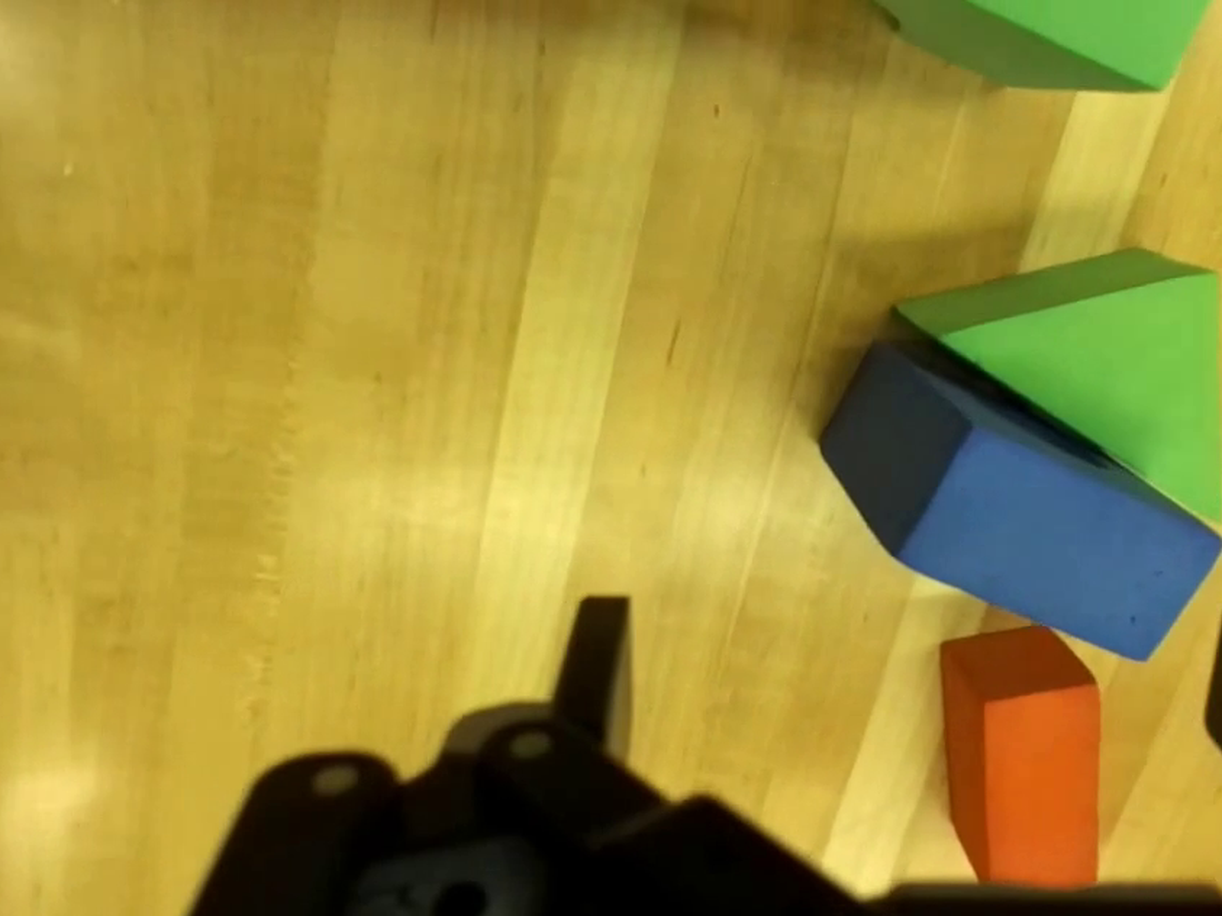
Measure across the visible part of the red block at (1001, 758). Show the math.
Physical span ≈ 4.8 cm
Edges: (945, 761), (1098, 755)
Span in pixels = √((1098 − 945)² + (761 − 755)²) = 153 px
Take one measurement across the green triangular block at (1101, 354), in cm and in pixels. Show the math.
Physical span ≈ 5.1 cm
Edges: (1058, 420), (1166, 258)
Span in pixels = √((1166 − 1058)² + (420 − 258)²) = 195 px
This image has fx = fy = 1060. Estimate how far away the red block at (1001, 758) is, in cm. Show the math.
Distance = focal length × physical span / span in pixels = 1060 × 4.8 / 153 = 33.3 cm
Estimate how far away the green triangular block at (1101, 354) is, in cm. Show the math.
Distance = focal length × physical span / span in pixels = 1060 × 5.1 / 195 = 27.7 cm
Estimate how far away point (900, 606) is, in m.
0.332
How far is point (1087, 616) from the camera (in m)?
0.254
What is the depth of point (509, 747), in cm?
11.1
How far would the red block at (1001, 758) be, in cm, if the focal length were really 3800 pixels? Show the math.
Distance = focal length × physical span / span in pixels = 3800 × 4.8 / 153 = 119.2 cm
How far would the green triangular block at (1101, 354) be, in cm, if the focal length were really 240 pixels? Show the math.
Distance = focal length × physical span / span in pixels = 240 × 5.1 / 195 = 6.3 cm
